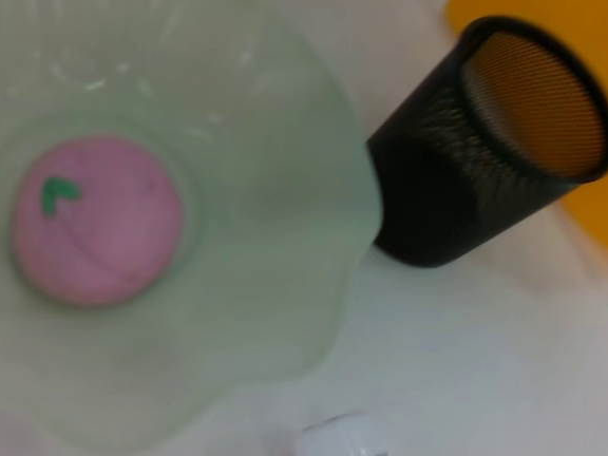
The pen holder at pixel (491, 154) sits twenty-five centimetres from the camera.
Of the point at (291, 12) and the point at (242, 436), the one with the larger depth is the point at (291, 12).
Of the two, the point at (196, 269) and the point at (553, 303), the one nearest the camera is the point at (196, 269).
